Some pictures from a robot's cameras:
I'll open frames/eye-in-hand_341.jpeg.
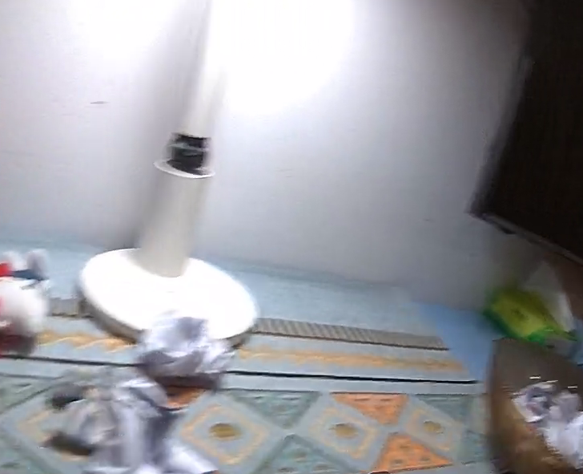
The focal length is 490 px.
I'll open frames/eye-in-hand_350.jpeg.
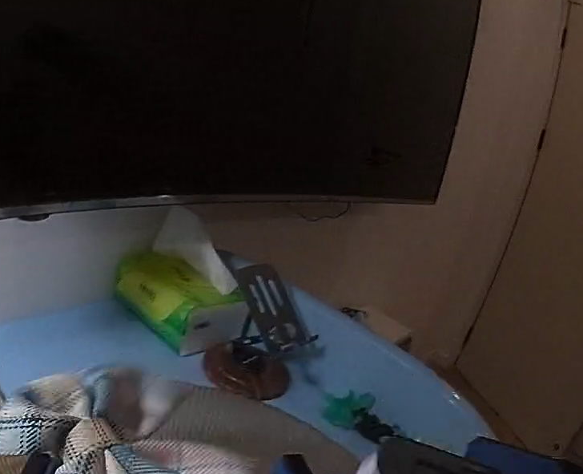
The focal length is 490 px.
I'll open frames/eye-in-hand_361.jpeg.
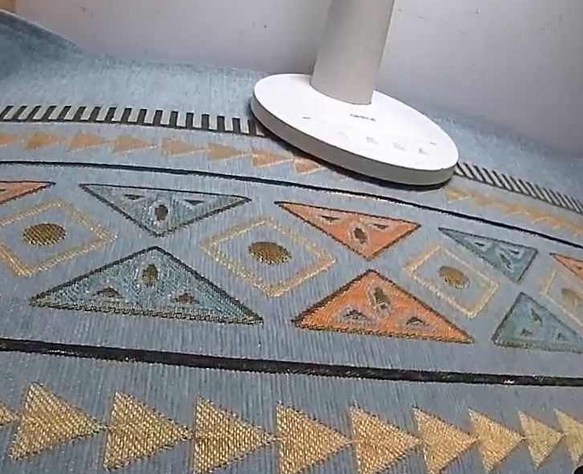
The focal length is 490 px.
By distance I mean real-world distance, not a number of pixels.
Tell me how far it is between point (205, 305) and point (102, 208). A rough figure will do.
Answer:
about 3in
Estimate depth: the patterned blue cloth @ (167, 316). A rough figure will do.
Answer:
about 7in
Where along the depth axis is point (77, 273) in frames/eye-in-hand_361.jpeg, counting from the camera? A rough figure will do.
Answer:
about 7in
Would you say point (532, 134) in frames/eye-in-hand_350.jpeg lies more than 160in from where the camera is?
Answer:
no
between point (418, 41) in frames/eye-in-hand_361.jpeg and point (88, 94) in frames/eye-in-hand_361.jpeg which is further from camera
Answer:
point (418, 41) in frames/eye-in-hand_361.jpeg
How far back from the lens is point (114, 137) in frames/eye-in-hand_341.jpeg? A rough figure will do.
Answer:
about 18in
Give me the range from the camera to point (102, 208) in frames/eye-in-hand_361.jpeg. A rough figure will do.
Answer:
about 9in
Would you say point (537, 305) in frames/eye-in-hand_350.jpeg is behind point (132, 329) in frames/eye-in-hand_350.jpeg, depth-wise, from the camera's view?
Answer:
yes
